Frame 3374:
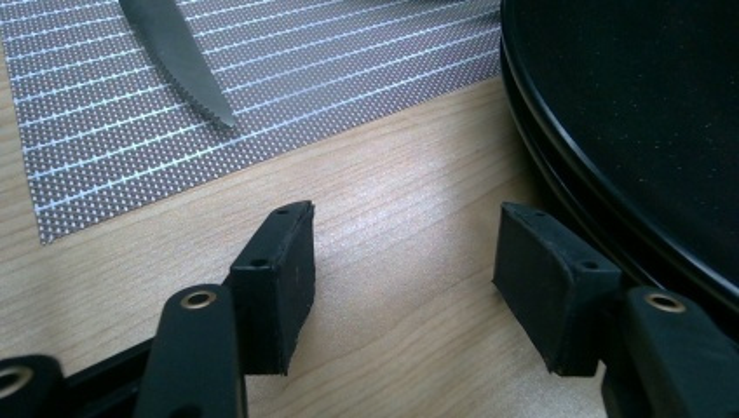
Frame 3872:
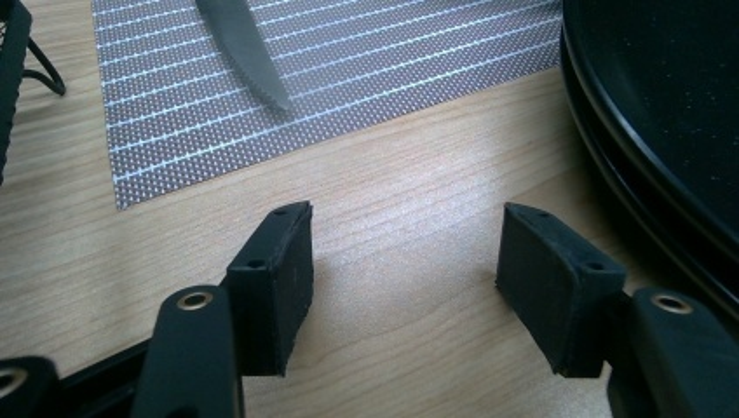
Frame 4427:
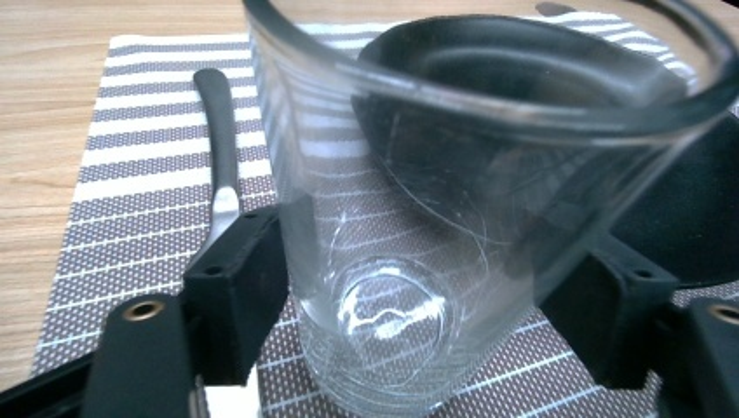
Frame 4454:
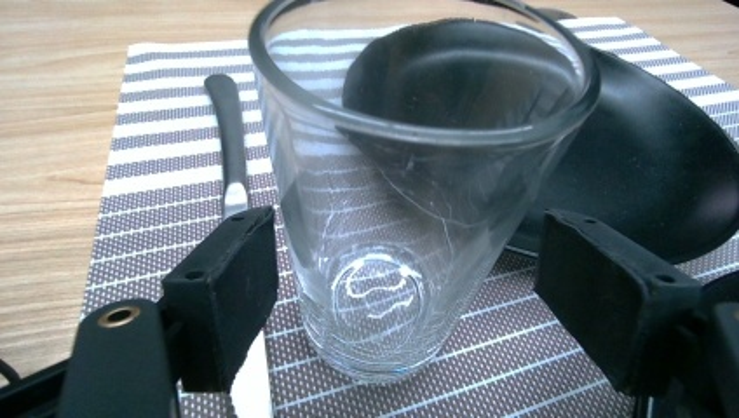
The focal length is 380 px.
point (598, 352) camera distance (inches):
3.0
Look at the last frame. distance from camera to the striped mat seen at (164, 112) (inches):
8.7
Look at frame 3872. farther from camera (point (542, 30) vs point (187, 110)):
point (542, 30)
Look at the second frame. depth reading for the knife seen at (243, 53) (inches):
6.0
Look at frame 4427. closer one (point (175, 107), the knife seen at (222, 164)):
knife seen at (222, 164)
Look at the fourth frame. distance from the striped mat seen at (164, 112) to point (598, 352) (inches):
9.4
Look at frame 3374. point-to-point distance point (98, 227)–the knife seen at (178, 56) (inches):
2.9
